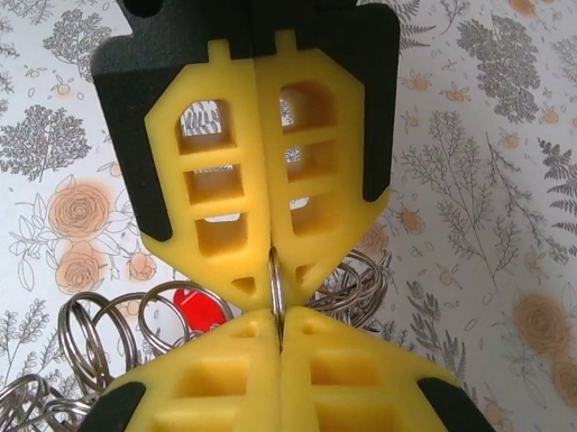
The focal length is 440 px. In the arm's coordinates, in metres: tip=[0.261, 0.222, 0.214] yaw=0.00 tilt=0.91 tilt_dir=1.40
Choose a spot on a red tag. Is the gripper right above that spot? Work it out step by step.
Red tag: at (201, 311)
Going straight down, the gripper lands at: (209, 359)
Gap right in the image ≈ -0.006 m
Gap up in the image ≈ 0.028 m
Image right, in the arm's axes = (cos(yaw), sin(yaw)) = (cos(0.00), sin(0.00)) = (1.000, 0.000)
Image up, in the arm's axes = (-sin(yaw), cos(yaw)) = (0.000, 1.000)
Move = gap right * image right + gap up * image up = -0.006 * (1.000, 0.000) + 0.028 * (0.000, 1.000) = (-0.006, 0.028) m
Goal = tip + move = (0.261, 0.222) + (-0.006, 0.028) = (0.255, 0.250) m
Distance to move = sqrt((-0.006)^2 + 0.028^2) = 0.029 m
Lined up (within 0.02 m)? 0.029 >= 0.02, so no
